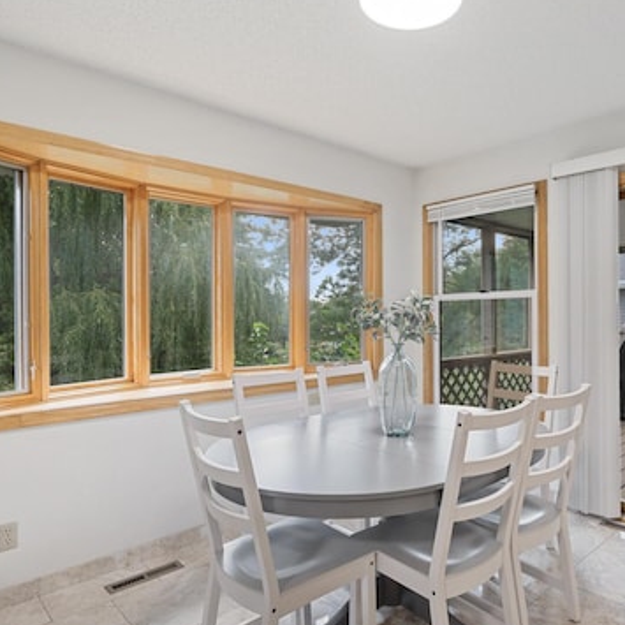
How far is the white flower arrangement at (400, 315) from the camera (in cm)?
229.3
